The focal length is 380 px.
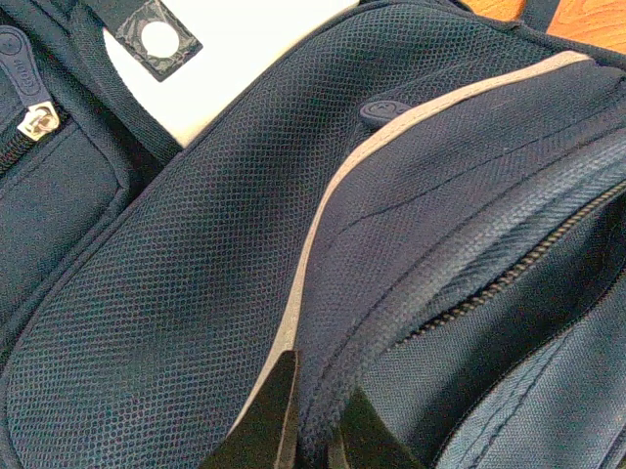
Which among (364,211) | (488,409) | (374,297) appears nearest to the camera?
(374,297)

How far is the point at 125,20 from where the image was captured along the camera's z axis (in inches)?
6.14

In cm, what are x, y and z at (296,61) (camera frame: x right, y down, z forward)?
(-0.5, -7.2, 15.5)

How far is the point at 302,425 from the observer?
0.219 ft

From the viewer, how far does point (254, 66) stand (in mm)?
163

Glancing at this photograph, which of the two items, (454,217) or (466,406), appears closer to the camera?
(454,217)

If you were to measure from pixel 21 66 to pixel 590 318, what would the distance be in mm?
250

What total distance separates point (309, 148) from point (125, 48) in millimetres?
87

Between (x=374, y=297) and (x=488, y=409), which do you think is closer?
(x=374, y=297)

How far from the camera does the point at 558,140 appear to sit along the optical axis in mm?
87

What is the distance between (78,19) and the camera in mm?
153

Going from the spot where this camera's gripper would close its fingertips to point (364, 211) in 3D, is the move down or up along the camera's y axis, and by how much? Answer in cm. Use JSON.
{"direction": "up", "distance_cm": 4.1}

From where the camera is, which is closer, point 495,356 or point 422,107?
point 422,107

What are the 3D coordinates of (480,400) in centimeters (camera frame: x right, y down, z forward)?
(6.6, 6.3, 14.6)

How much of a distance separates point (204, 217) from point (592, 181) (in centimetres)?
12.0

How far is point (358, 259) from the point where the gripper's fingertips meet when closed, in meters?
0.032

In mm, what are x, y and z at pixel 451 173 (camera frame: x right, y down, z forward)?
(35, -16, 94)

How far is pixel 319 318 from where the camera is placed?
0.277 ft

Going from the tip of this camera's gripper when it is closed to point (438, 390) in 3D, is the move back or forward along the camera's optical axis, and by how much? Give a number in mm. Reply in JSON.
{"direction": "forward", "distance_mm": 55}

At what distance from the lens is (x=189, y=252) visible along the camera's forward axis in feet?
0.479

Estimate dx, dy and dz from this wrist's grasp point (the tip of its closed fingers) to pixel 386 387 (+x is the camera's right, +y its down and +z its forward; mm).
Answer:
(29, 24, 53)

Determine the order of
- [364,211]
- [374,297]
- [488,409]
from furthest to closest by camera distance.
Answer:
[488,409]
[364,211]
[374,297]

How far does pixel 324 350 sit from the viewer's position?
0.074m

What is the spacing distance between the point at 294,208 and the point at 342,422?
102mm

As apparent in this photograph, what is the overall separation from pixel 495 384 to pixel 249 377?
0.094 metres

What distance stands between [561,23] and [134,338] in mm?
376

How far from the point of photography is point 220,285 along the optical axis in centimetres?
14.8
